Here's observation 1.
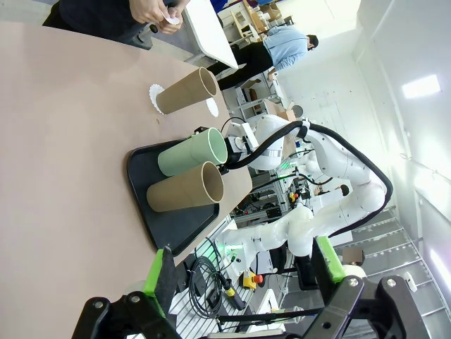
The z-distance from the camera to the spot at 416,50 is 251cm.
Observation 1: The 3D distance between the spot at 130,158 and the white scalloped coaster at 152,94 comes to 24cm.
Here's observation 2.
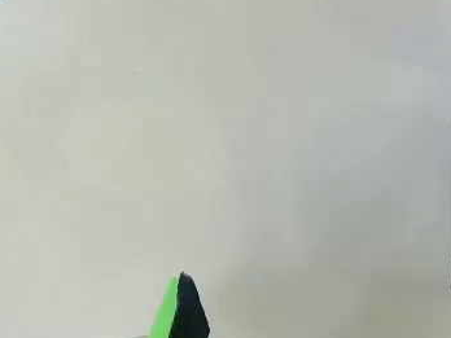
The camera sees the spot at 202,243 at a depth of 27cm.
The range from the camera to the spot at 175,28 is 28cm.
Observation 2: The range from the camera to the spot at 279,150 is 25cm.
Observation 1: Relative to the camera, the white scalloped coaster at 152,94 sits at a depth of 68cm.
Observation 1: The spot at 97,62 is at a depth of 50cm.
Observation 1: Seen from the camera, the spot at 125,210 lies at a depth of 49cm.
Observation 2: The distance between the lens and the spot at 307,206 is 25cm.
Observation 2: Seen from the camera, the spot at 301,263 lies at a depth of 25cm.
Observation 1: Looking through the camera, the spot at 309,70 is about 512cm away.
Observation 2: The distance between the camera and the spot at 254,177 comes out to 26cm.
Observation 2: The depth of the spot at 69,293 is 30cm.
